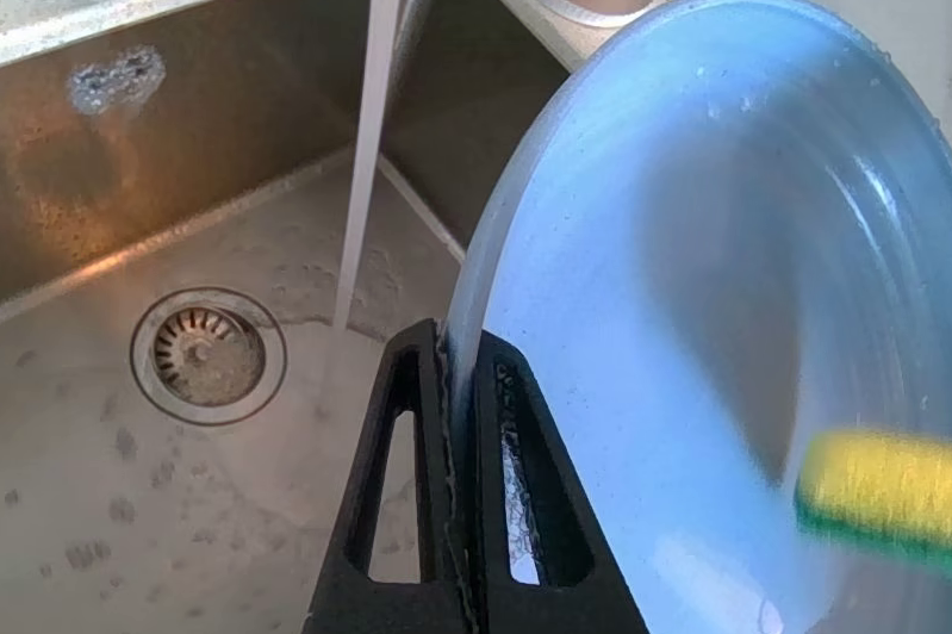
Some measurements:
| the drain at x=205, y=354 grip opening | 10.8 cm |
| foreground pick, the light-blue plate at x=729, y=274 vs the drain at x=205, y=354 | the light-blue plate |
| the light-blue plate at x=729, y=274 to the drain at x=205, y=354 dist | 42.1 cm |
